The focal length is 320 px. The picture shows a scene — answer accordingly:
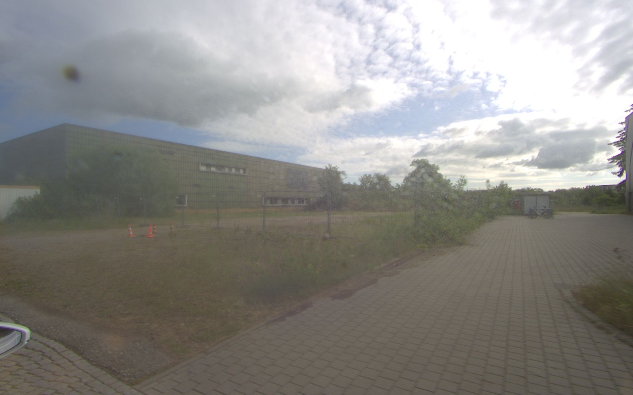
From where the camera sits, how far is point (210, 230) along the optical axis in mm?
15271

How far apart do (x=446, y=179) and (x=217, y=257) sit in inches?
2957

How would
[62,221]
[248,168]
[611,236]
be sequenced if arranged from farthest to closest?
1. [248,168]
2. [62,221]
3. [611,236]

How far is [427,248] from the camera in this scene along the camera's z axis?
1044 cm

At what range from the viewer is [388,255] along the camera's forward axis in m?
8.73

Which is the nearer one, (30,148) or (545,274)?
(545,274)

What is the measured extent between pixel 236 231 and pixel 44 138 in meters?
40.2

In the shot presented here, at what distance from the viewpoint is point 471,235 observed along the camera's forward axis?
14.5 m

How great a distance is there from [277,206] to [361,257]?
2174 inches

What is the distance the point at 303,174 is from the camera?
77525 mm

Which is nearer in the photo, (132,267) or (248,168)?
(132,267)

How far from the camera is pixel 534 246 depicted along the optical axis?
35.3 ft

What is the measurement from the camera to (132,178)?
28.1 meters

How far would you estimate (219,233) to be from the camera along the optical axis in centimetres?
1486

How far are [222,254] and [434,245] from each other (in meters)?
6.70

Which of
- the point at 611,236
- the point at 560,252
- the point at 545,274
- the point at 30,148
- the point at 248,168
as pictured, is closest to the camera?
the point at 545,274

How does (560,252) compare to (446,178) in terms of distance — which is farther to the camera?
(446,178)

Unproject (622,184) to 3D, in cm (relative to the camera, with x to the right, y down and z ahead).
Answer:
(6873, -418, 7281)

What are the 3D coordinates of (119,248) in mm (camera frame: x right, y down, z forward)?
(-6350, 1386, 10420)

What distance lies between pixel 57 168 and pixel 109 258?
39.5 metres

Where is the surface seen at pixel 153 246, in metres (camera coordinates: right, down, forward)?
(-5.61, 1.42, 11.12)

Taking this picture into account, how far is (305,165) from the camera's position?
78.3 m

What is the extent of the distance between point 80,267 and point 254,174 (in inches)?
2219
